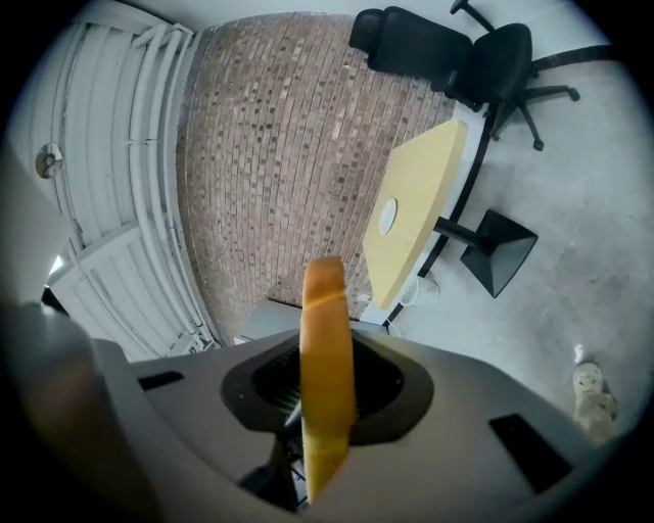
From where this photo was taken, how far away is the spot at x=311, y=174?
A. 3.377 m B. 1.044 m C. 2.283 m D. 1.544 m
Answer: B.
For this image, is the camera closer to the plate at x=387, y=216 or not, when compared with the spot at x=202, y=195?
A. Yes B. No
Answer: A.
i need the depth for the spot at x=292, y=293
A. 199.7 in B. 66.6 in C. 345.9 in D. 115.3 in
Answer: B.
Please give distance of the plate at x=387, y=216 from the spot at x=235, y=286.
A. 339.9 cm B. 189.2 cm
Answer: B.
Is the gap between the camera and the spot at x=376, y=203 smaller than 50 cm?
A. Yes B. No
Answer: B.
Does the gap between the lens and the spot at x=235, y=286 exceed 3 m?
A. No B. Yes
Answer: A.
